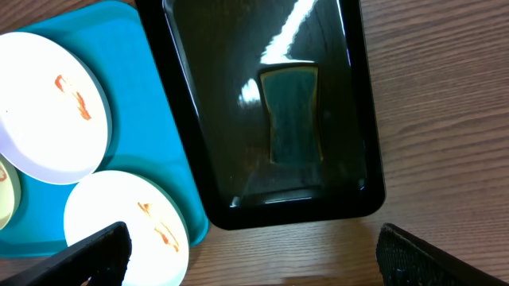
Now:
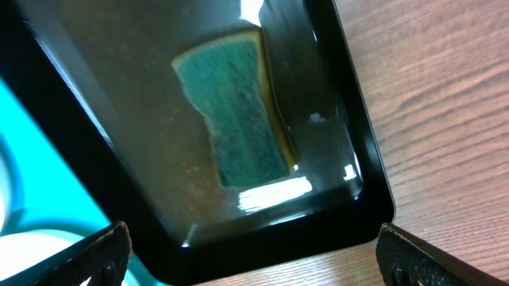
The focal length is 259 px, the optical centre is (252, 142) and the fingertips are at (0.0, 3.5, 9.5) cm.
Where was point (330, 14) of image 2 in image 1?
[363, 66]
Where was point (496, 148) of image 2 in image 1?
[462, 172]
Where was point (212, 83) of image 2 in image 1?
[284, 94]
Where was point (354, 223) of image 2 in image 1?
[356, 206]
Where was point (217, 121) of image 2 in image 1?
[280, 118]
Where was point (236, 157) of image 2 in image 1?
[287, 144]
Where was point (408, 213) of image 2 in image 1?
[395, 210]
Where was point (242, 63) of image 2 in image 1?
[305, 85]
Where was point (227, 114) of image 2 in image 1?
[288, 115]
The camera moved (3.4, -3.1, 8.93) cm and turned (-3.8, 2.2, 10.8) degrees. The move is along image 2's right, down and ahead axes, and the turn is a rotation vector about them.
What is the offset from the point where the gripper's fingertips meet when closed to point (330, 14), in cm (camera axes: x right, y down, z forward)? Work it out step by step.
In image 1: (363, 66)
Lens distortion: small
Without the rotation = (363, 66) rotated by (3.8, -2.2, -10.8) degrees = (336, 29)
Disparity in y = 29 - 14 = 15 px
Pixels from centre = 29 - 142 = -113 px
Depth = (focal length × move down - pixels from centre × move ahead) / disparity = (259 × (-3.1) - (-113) × 8.93) / 15 = (-802.9 - (-1009.09)) / 15 = 206.19 / 15 = 13.7 cm
Right of the camera = (x - centre x) × depth / focal length = (330 - 252) × 13.7 / 259 = 4.1 cm
Down from the camera = (y - centre y) × depth / focal length = (14 - 142) × 13.7 / 259 = -6.8 cm
From the fingertips = (right, down, depth) - fingertips = (4.1, -6.8, 13.7) - (0.0, 3.5, 9.5) = (4.1, -10.3, 4.2) cm
If I closed now, would that point be between the fingertips? no
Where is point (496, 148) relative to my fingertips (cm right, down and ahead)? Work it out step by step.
In image 1: (462, 172)
Lens distortion: small
Without the rotation = (462, 172) rotated by (3.8, -2.2, -10.8) degrees = (446, 116)
Disparity in x = 446 - 496 = -50 px
Pixels from centre = 446 - 252 = 194 px
Depth = (focal length × move right - pixels from centre × move ahead) / disparity = (259 × 3.4 - 194 × 8.93) / (-50) = (880.6 - 1732.42) / (-50) = -851.82 / (-50) = 17.0 cm
Right of the camera ≈ 16.3 cm
Down from the camera ≈ 0.5 cm
From the fingertips = (right, down, depth) - fingertips = (16.3, 0.5, 17.0) - (0.0, 3.5, 9.5) = (16.3, -3.0, 7.5) cm
If I closed now, would that point be between the fingertips? no
